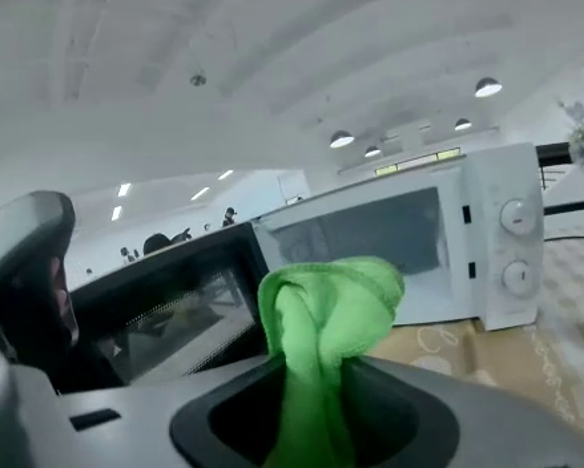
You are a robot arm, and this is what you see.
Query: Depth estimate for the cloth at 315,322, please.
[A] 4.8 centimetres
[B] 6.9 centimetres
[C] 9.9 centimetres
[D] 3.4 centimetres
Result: C
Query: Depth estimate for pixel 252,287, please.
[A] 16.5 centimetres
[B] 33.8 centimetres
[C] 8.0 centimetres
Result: B
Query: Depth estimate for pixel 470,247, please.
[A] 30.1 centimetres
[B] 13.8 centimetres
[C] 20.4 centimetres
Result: C
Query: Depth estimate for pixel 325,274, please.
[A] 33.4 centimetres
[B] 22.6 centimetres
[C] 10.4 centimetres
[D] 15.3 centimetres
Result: C
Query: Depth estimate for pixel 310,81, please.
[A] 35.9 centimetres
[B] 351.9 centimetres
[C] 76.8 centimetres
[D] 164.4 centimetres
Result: B
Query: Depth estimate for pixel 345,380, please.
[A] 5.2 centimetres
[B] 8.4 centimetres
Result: B
